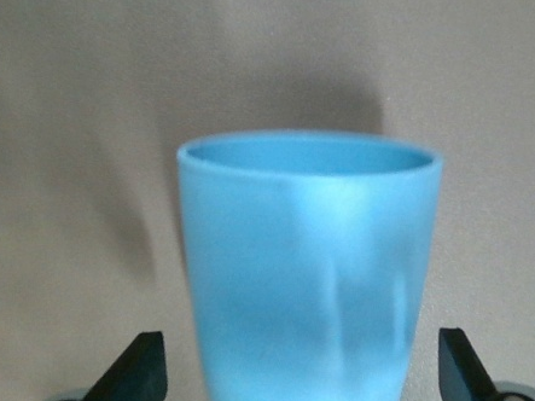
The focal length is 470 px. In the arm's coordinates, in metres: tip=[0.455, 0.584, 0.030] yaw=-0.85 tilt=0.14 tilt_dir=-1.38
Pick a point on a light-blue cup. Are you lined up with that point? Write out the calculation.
Light-blue cup: pixel (308, 224)
Where the gripper would land: (303, 338)
Offset right in the picture ≈ 0.002 m
Offset up in the picture ≈ 0.052 m
Picture right, in the arm's axes = (cos(yaw), sin(yaw)) = (cos(-0.85), sin(-0.85)) = (0.660, -0.751)
Picture up, in the arm's axes = (-sin(yaw), cos(yaw)) = (0.751, 0.660)
Move = offset right · picture right + offset up · picture up = 0.002 · (0.660, -0.751) + 0.052 · (0.751, 0.660) = (0.040, 0.033) m
Goal = tip + move = (0.455, 0.584) + (0.040, 0.033) = (0.495, 0.617) m
Length of the move = √(0.040² + 0.033²) = 0.052 m
Lined up (within 0.02 m)? 0.052 ≥ 0.02, so no
